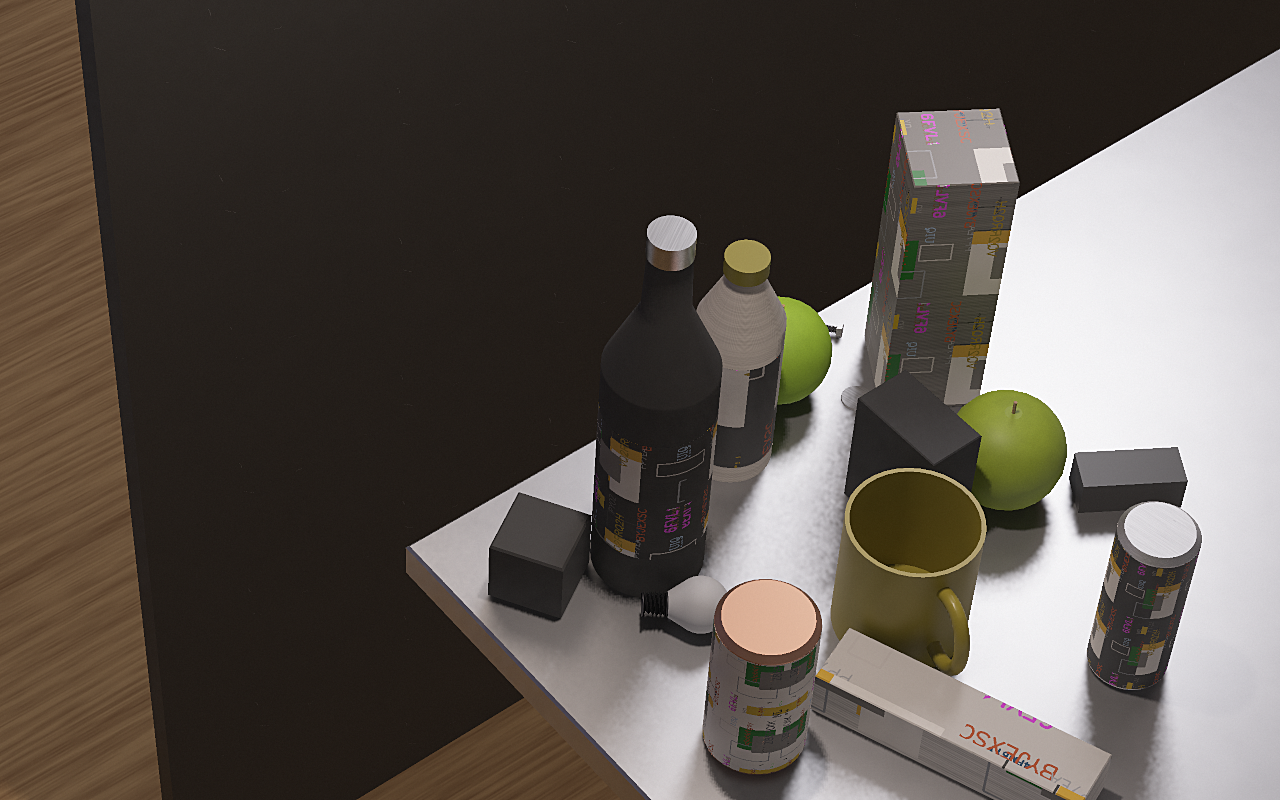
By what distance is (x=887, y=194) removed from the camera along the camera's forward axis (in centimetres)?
216.5

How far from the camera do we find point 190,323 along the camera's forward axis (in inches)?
94.27

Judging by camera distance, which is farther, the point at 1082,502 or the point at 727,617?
the point at 1082,502

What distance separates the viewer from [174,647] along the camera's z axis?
2.646m

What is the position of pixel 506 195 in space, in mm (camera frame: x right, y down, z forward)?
(-106, -163, 2555)

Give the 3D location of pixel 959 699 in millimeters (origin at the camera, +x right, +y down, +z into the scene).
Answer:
(201, 189, 2023)

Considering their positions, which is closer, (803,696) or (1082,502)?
(803,696)

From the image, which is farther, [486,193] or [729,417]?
[486,193]

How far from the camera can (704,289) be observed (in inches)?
111.76

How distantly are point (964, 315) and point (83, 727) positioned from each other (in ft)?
3.946

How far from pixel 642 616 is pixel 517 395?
689 mm

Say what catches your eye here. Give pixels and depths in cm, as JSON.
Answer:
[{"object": "box", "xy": [953, 726], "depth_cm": 200.9}]

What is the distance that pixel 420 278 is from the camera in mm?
2549

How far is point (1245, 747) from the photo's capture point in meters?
2.054

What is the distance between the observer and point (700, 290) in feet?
9.302

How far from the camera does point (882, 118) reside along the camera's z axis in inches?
112.41

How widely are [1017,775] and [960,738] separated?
4.3cm

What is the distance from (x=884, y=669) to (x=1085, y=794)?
0.151 m
